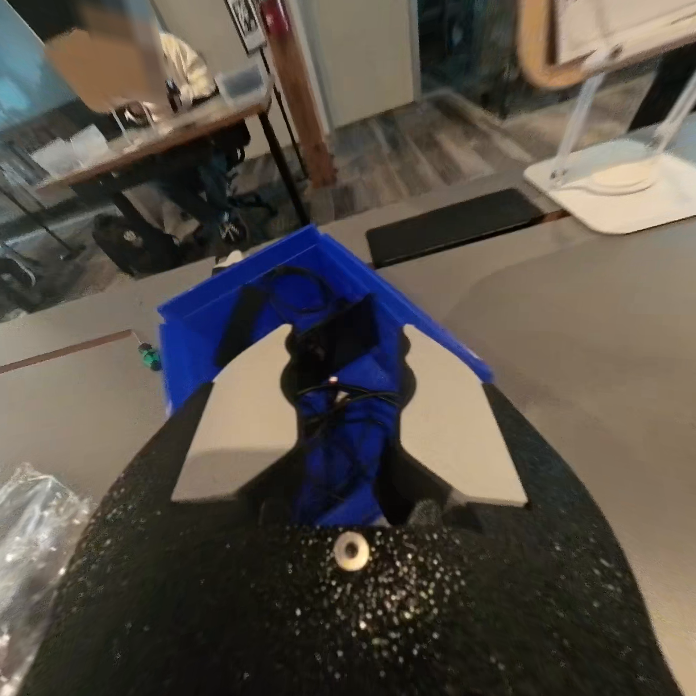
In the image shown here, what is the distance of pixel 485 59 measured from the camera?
2.718 meters

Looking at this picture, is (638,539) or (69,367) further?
(69,367)

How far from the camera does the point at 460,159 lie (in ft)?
6.742

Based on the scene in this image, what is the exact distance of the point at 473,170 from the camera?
6.325ft

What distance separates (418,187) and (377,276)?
6.671ft

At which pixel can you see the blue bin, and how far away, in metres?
[380, 286], 0.266 metres

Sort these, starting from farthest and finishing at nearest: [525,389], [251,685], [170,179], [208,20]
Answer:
[208,20], [170,179], [525,389], [251,685]

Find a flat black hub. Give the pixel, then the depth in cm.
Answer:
(350, 331), 30.2 cm

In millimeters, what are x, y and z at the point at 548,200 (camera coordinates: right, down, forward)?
(299, -220, 436)

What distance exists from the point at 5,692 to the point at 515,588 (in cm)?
39.8

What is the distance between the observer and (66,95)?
284.9cm

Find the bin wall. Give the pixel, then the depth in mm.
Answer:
[415, 310], 233 mm

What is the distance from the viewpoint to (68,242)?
3.115 m

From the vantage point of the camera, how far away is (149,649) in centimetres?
4.0

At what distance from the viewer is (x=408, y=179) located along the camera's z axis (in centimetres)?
207.3

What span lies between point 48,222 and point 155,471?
17.682 ft

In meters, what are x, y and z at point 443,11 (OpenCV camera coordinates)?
(0.877, -3.088, 2.682)

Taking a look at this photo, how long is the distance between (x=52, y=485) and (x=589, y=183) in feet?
2.620

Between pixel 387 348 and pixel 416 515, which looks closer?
pixel 416 515

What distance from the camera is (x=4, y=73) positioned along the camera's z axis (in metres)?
2.694
